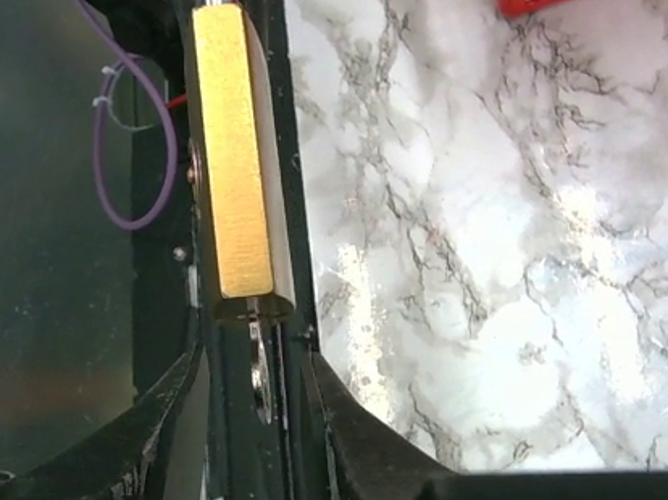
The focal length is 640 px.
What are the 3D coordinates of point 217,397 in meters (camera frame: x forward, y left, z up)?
(0.469, 0.089, -0.112)

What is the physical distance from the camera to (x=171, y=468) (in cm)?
9.3

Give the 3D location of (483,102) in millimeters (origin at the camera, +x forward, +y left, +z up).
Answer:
(482, -108, 108)

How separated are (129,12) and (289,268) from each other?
0.422 meters

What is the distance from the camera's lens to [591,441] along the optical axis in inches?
15.06

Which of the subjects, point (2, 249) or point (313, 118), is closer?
point (313, 118)

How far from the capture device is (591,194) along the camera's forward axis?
1.421 ft

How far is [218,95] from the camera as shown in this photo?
0.110 m

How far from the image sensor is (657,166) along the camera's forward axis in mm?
426

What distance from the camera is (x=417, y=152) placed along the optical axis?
486mm

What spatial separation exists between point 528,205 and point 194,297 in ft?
0.852

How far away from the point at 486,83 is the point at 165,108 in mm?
278

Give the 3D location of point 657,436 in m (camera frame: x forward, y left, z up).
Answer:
(0.373, -0.185, -0.107)

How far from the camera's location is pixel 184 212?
535 mm

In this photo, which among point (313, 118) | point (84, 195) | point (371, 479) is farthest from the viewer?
point (84, 195)

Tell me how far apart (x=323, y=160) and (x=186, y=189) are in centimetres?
12.4

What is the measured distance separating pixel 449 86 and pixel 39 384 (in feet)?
1.380

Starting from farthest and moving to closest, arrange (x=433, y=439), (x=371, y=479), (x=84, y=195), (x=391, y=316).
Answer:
(x=84, y=195), (x=391, y=316), (x=433, y=439), (x=371, y=479)

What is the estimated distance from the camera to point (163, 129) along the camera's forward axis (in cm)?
57.4

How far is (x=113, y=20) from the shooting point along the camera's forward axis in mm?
482

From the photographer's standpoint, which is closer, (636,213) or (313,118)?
(636,213)

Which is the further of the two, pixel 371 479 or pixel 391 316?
pixel 391 316

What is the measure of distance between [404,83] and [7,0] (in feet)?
1.699
